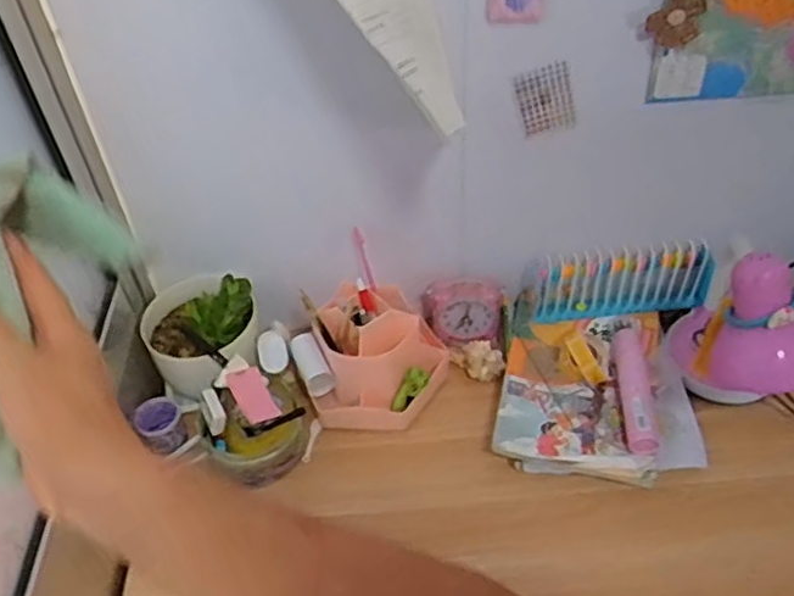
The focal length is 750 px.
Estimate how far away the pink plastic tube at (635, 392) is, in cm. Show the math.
Edges: (624, 327), (645, 455)
Physical size ≈ 15.4 cm
Apparent size = sqrt((645 - 624)^2 + (455 - 327)^2) = 130 px
Distance = focal length * physical size / apparent size = 750 * 15.4 / 130 = 88.8 cm
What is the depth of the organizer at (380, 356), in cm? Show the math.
Edges: (381, 285), (381, 431)
Physical size ≈ 18.0 cm
Apparent size = 431 - 285 = 146 px
Distance = focal length * physical size / apparent size = 750 * 18.0 / 146 = 92.5 cm
